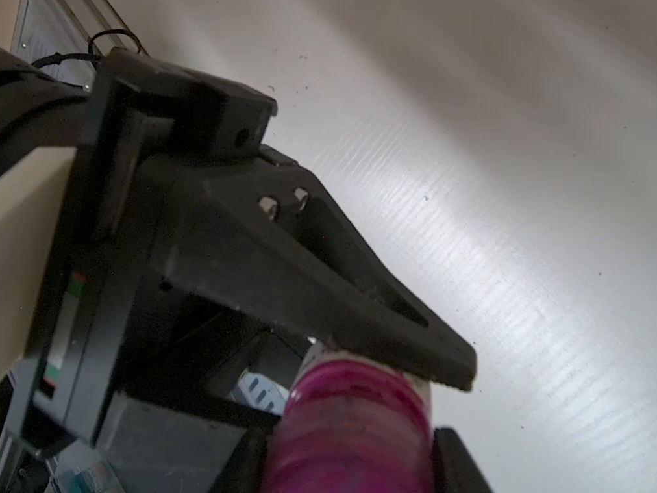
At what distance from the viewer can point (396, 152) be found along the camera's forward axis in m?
0.260

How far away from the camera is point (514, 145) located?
22.2 cm

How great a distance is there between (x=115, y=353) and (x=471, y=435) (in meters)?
0.224

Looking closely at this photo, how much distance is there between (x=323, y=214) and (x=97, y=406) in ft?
0.247

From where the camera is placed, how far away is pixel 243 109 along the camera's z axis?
12.0 cm

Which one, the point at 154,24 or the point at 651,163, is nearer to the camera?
the point at 651,163

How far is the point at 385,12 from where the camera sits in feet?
0.813

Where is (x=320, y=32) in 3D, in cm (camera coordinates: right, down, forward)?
(-0.5, -13.0, 27.5)

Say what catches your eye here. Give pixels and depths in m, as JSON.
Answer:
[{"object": "paint jar", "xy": [345, 475], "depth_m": 0.083}]

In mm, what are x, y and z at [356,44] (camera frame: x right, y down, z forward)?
(18, -117, 262)

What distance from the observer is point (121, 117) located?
0.099m

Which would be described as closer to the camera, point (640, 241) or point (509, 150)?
point (640, 241)

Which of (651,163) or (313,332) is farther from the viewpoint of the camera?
(651,163)

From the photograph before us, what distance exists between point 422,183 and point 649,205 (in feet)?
0.360

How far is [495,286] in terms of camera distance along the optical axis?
24.1cm

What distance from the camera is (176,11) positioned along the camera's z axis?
0.349m

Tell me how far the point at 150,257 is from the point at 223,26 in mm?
277

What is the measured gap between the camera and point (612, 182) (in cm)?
20.0
